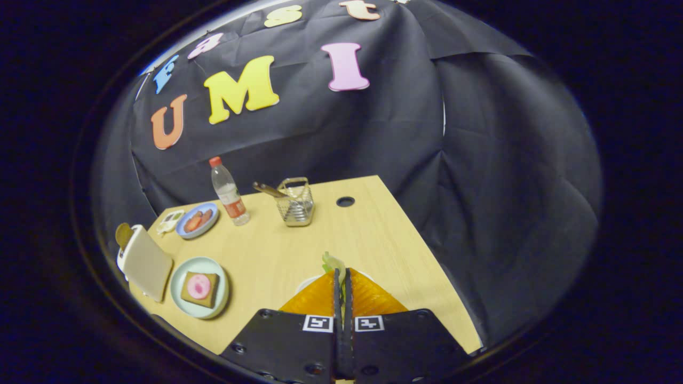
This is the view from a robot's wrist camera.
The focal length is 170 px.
Q: The light wooden table seen at [373, 234] to the surface at [368, 162], how far? Roughly is fine.
A: roughly 47 centimetres
Q: How far does the light wooden table seen at [373, 234] lie from the point of view of this shot? Roughly is fine.
A: roughly 39 centimetres
Q: Which of the surface at [370, 235] and the surface at [256, 101] is at the greater distance from the camera?
A: the surface at [256, 101]
Q: What depth does the camera see the surface at [368, 162] at? Roughly is fine.
A: roughly 77 centimetres
